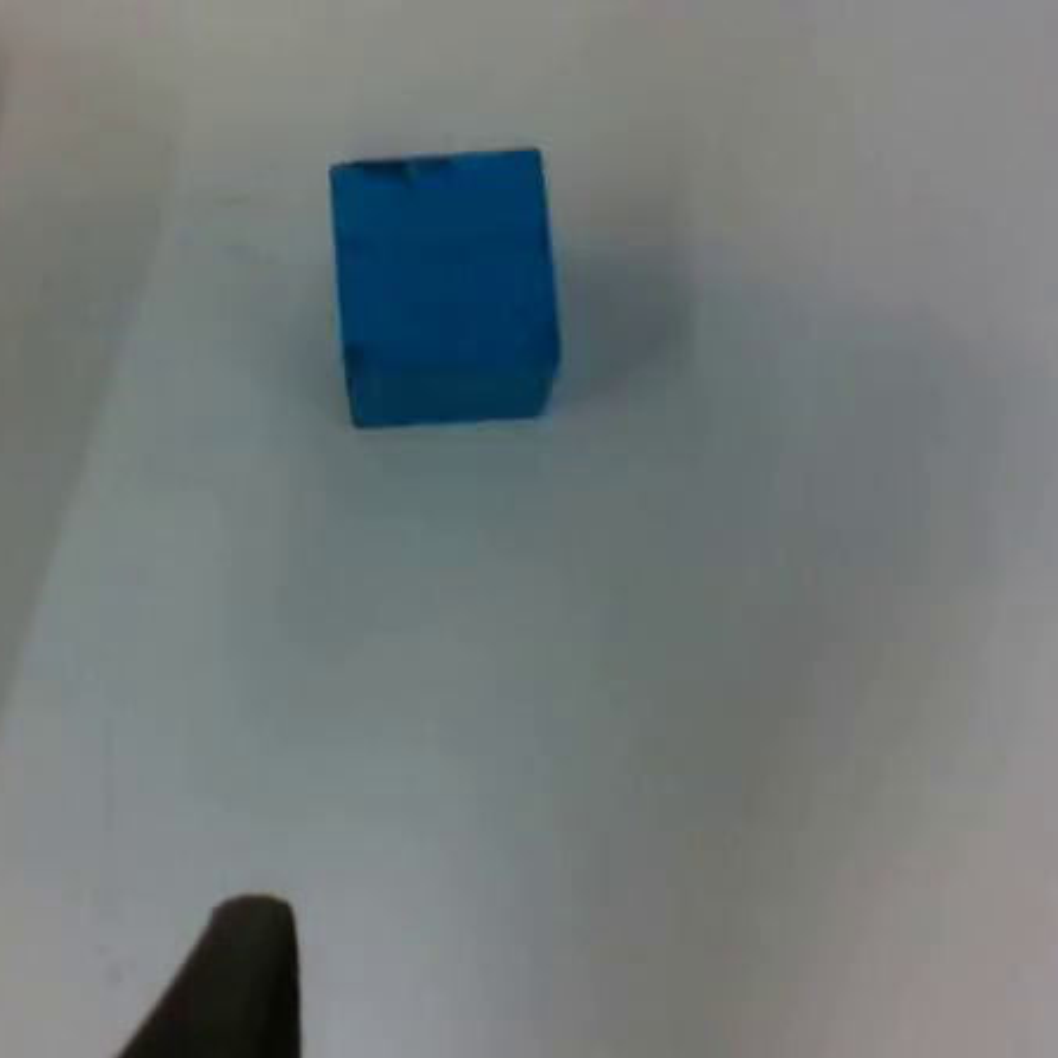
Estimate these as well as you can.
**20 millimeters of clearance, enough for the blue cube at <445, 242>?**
No

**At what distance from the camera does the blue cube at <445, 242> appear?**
0.338 meters

